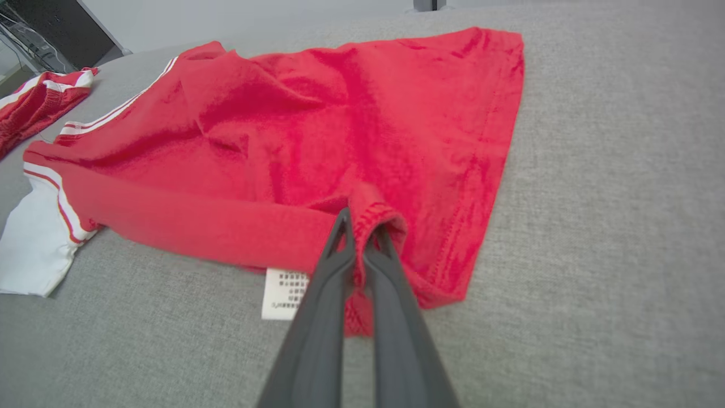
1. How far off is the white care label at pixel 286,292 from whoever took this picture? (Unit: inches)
I'd say 5.8 inches.
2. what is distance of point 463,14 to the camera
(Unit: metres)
Looks like 0.277 metres.
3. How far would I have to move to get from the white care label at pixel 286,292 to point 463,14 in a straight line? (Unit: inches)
12.2 inches
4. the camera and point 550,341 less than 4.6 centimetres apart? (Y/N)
N
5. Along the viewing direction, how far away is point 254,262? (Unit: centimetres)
Around 15.3 centimetres.
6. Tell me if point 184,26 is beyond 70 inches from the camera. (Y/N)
N
